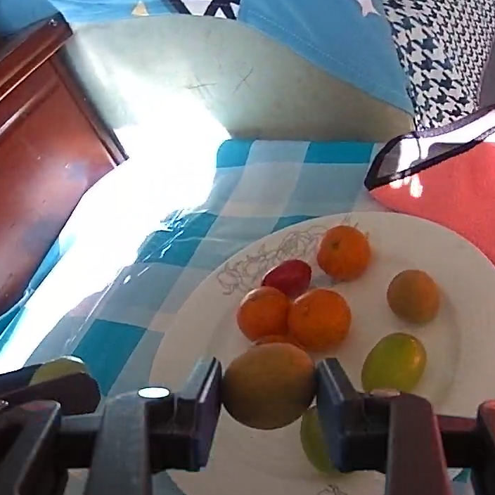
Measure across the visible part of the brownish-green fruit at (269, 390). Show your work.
Physical span ≈ 2.3 cm
Opposite edges: (269, 342), (269, 429)
Apparent span = 429 − 342 = 87 px
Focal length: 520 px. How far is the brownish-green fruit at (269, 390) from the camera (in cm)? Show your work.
Depth = focal length × physical span / apparent span = 520 × 2.3 / 87 = 13.7 cm
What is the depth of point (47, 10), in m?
0.455
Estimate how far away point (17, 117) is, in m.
0.445
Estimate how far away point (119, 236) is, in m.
0.452
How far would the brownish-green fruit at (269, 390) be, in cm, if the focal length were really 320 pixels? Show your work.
Depth = focal length × physical span / apparent span = 320 × 2.3 / 87 = 8.5 cm
